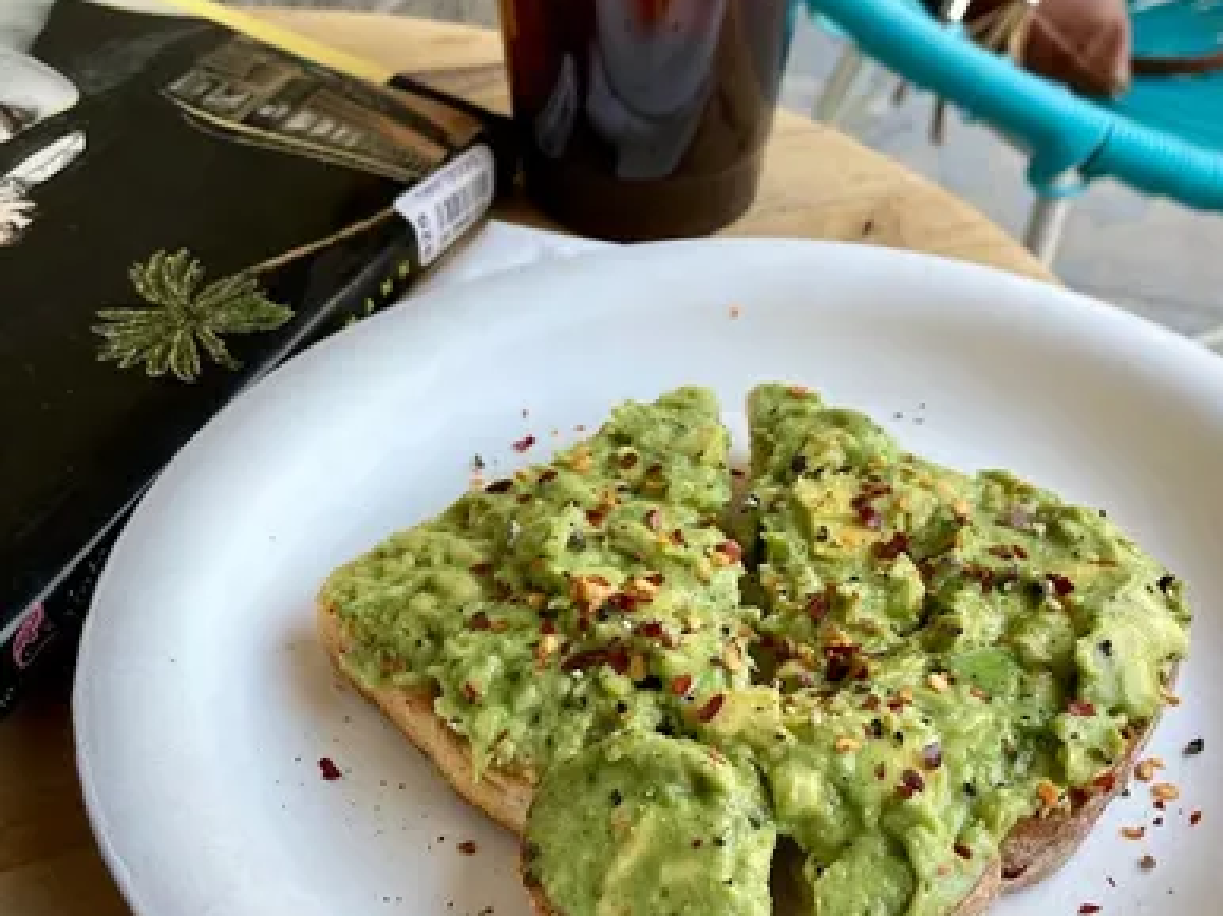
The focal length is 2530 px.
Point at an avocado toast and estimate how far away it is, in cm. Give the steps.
Location: (768, 686)
Edge pixels: (337, 660), (1161, 705)
Size in pixels = √((1161 - 337)² + (705 - 660)²) = 825 px
Real size ≈ 14.7 cm
Depth = focal length × real size / size in pixels = 2530 × 14.7 / 825 = 45.1 cm
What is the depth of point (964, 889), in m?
0.421
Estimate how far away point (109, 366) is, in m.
0.506
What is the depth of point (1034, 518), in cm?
48.7
